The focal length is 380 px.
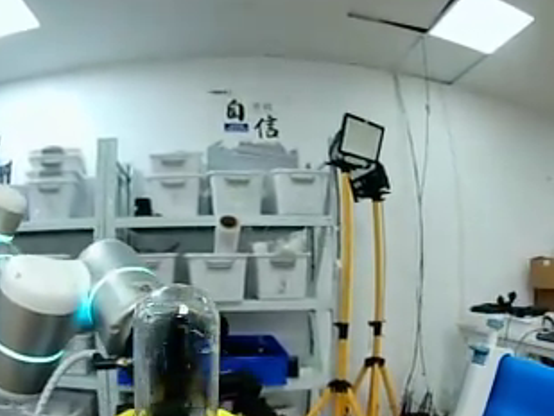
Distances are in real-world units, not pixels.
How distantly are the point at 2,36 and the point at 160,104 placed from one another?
1.20m

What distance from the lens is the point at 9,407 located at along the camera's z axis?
1421 mm

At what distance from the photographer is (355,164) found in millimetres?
1857

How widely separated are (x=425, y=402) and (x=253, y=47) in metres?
2.79

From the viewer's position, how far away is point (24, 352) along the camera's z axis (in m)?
0.32

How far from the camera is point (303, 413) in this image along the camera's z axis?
2.08 meters

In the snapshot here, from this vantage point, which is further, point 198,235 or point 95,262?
point 198,235

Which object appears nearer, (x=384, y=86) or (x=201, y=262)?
(x=201, y=262)

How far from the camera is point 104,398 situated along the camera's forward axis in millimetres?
1588

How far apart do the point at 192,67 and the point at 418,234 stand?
1.96m

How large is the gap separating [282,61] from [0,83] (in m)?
2.15

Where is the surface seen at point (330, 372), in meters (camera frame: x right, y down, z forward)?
(0.335, 0.885, 1.963)

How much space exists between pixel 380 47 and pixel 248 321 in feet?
6.97

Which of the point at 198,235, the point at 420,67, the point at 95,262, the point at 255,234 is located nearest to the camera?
the point at 95,262

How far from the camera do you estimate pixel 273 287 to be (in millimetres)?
1832

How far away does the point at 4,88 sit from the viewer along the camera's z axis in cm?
227.2

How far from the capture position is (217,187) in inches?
75.06

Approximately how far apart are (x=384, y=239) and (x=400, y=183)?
1.408 ft

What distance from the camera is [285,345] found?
230.3 centimetres

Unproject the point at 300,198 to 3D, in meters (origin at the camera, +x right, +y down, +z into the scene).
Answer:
(0.120, -0.052, 1.942)

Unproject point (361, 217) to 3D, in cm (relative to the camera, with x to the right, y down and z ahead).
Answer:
(57.0, 5.0, 251.4)

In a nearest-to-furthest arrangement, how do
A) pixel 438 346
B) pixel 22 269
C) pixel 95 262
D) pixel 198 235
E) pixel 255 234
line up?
pixel 22 269 → pixel 95 262 → pixel 255 234 → pixel 198 235 → pixel 438 346

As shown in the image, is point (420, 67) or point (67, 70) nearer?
point (67, 70)
